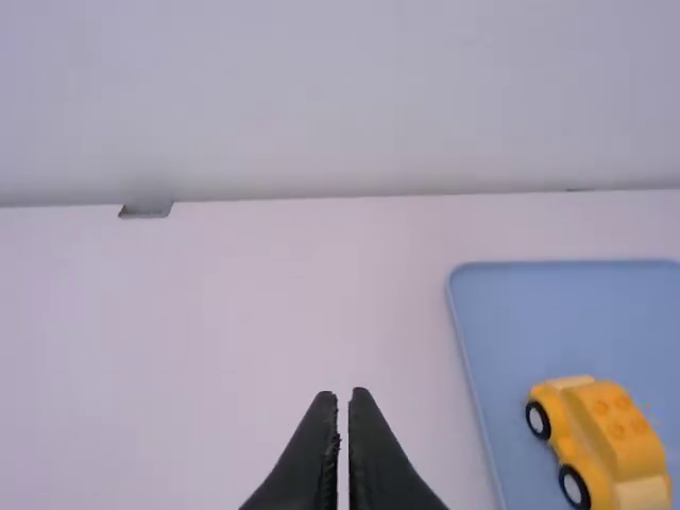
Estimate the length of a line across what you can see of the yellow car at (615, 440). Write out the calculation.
Real size ~ 6.7 cm
Edges: (558, 470), (649, 424)
Size in pixels = sqrt((649 - 558)**2 + (470 - 424)**2) = 102 px
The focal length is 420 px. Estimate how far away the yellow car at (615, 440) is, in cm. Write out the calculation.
Distance = focal length * real size / size in pixels = 420 * 6.7 / 102 = 27.6 cm
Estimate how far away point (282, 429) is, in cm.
33.1
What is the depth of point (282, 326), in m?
0.402
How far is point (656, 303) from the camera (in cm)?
41.3
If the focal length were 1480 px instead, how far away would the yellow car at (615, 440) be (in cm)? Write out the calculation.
Distance = focal length * real size / size in pixels = 1480 * 6.7 / 102 = 97.2 cm
